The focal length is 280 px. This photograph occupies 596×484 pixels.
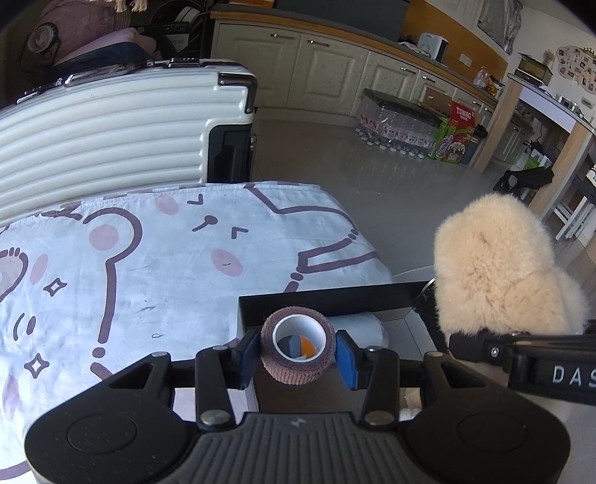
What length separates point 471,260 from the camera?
12.4 centimetres

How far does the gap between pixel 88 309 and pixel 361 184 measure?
2.794 ft

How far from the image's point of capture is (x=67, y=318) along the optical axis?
216mm

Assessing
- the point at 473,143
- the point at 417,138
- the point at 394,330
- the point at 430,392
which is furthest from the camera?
the point at 473,143

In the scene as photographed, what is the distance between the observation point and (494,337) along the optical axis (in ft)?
0.347

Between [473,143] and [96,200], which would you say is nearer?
[96,200]

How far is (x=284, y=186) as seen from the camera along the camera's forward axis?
42.8cm

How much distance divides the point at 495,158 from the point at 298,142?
73.50 inches

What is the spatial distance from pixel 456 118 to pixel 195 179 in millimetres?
1400

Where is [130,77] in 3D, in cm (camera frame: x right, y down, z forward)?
(-22.0, -25.7, 24.9)

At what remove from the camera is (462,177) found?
124.8 cm

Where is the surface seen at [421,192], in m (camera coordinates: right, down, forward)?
(0.472, -0.307, 0.962)

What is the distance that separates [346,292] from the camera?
0.227 meters

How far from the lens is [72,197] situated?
310 millimetres

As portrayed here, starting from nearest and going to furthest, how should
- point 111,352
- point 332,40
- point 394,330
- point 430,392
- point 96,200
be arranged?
1. point 430,392
2. point 111,352
3. point 394,330
4. point 96,200
5. point 332,40

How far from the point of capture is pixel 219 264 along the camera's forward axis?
1.006ft

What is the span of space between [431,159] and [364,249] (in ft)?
4.106

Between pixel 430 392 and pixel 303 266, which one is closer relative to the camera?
pixel 430 392

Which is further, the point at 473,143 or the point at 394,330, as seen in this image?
the point at 473,143

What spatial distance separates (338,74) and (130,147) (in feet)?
3.697

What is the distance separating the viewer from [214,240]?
332mm

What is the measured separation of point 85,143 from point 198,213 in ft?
0.660

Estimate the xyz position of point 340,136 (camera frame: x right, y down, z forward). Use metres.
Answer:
(0.197, -0.629, 1.170)
